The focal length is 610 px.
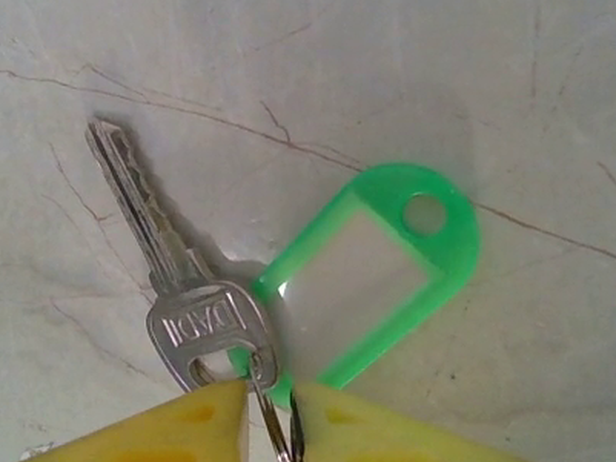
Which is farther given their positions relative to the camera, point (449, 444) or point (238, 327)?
point (238, 327)

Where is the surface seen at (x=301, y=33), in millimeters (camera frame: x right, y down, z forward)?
(-1, -29, 86)

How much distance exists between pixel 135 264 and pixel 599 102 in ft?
0.253

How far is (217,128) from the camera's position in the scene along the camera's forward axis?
3.72 inches

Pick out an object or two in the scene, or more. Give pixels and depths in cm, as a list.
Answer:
- oblong green plastic tag (367,277): 9.5 cm

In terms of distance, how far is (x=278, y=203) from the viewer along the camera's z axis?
0.095 metres

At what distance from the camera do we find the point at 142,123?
0.322ft

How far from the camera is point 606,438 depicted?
9.2cm

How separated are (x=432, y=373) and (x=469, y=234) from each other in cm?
2.3

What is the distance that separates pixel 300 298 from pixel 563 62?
0.052 m

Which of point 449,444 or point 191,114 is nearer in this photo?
point 449,444

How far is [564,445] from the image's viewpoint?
0.094 m

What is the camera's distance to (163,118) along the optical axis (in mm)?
97

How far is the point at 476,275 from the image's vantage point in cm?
9.0

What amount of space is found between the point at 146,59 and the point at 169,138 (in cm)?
1.3

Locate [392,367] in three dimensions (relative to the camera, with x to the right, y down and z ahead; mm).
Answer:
(13, 21, 98)

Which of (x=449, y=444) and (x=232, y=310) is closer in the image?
(x=449, y=444)

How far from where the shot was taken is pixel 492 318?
91 mm
